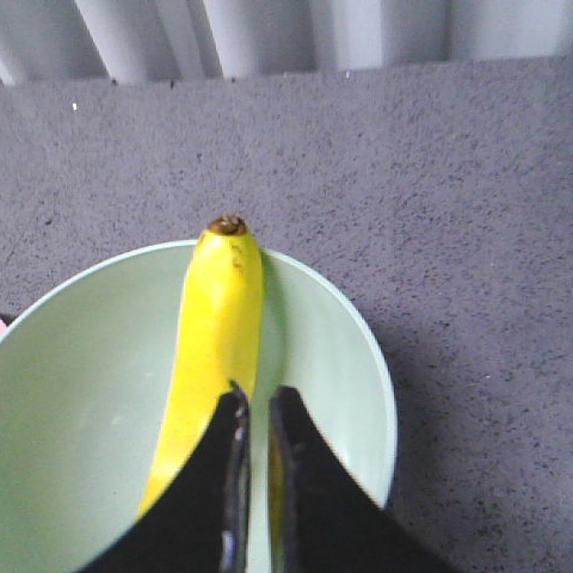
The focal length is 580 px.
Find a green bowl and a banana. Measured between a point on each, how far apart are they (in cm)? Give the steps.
Green bowl: pixel (39, 476), depth ~ 29.4 cm
Banana: pixel (222, 297), depth ~ 27.1 cm
Offset in the image plane ~ 12.9 cm
Depth offset = 29.4 - 27.1 = 2.3 cm
Straight-line distance = sqrt(offset in the image plane**2 + depth offset**2) = sqrt(12.9**2 + 2.3**2) = 13.1 cm
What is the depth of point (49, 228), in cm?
49.0
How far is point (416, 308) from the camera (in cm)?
36.3
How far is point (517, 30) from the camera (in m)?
0.50
